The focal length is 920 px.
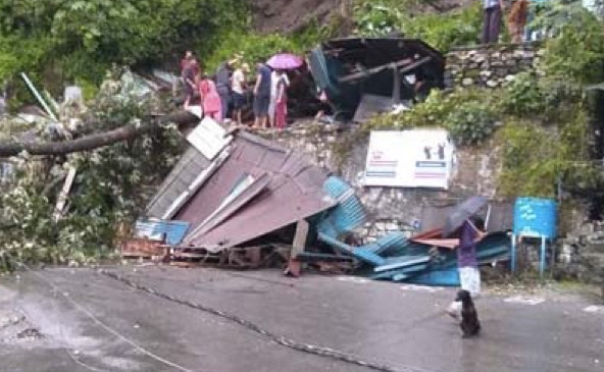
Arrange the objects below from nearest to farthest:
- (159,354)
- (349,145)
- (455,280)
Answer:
1. (159,354)
2. (455,280)
3. (349,145)

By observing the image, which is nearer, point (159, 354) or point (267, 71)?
point (159, 354)

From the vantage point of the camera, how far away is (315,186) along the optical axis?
56.5 ft

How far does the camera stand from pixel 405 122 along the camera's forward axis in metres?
17.5

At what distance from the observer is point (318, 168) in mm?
17803

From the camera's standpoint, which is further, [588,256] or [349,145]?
[349,145]

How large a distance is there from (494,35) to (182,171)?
23.0 feet

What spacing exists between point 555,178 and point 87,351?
9102 mm

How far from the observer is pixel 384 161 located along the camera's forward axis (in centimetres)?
1756

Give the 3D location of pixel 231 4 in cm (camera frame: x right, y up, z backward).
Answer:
(-209, 538, -2696)

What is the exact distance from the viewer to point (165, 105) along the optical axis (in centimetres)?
2085

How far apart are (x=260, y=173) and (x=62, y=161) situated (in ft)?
13.9

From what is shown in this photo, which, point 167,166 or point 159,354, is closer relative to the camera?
point 159,354

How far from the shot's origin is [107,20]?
23671 millimetres

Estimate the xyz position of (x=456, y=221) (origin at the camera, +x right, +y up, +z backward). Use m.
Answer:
(2.07, -0.48, -12.61)

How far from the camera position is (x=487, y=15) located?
749 inches

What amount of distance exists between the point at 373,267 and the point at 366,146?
117 inches

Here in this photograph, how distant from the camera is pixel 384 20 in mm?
24536

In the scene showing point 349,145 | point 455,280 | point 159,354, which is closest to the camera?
point 159,354

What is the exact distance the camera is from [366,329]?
11.3m

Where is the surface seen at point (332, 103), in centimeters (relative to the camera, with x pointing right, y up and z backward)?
(65, 179, -1998)

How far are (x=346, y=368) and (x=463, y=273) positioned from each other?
2.97 meters

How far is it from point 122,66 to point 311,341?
15794mm
